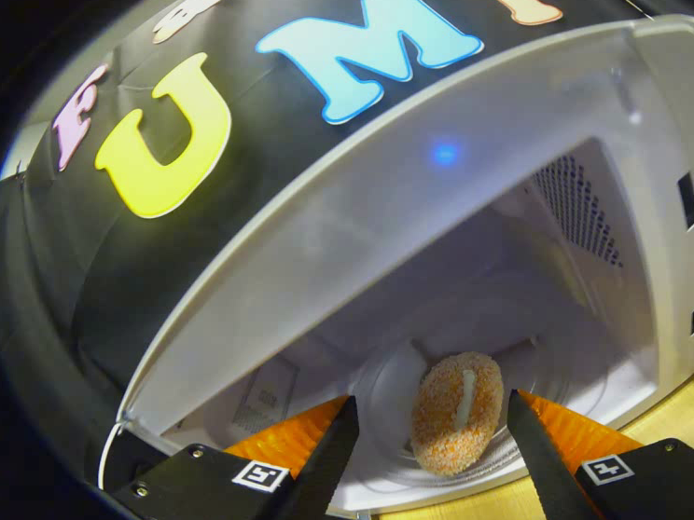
Looking at this photo, what's the depth of point column 249, row 185 (mm)? Roughly is fine. Estimated at 430 millimetres.
Tell me the distance from the camera to point column 361, row 236. I need it in mm. Roughly is fine. 63 millimetres or so.
From this vantage point, how far off is point column 594, row 454 (mm)? Roughly is fine. About 51 millimetres from the camera.
how far is point column 384, row 461 from point column 529, row 162 in real life
I need it in mm. Roughly is fine. That's roughly 249 millimetres.
Say whether point column 529, row 162 sits closer to the lens than point column 301, row 153 does. Answer yes or no. Yes.
Measure how far point column 361, row 236 and point column 494, row 182 are from each other. I need it in mm. Roughly is fine. Straight line: 32 millimetres.
What distance separates point column 494, row 182 from the camera (mm)? Roughly is fine. Maybe 57 millimetres.
what depth is point column 384, row 461 at
I need it in mm. Roughly is fine. About 187 millimetres from the camera.
